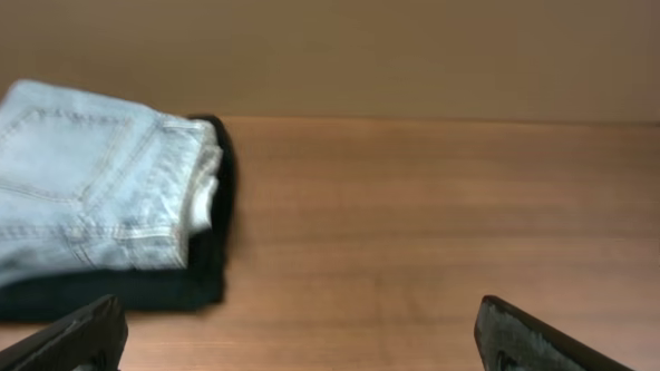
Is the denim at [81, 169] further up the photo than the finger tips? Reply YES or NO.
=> YES
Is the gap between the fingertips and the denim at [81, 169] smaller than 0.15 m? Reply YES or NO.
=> NO
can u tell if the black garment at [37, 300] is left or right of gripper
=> left
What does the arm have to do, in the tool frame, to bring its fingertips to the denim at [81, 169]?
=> left 219 mm, down 70 mm, forward 254 mm
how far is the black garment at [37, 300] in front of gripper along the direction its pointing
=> approx. 153 mm
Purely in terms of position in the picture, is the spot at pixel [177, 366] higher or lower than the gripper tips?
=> lower
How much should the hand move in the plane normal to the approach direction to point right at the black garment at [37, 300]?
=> left 220 mm, down 144 mm
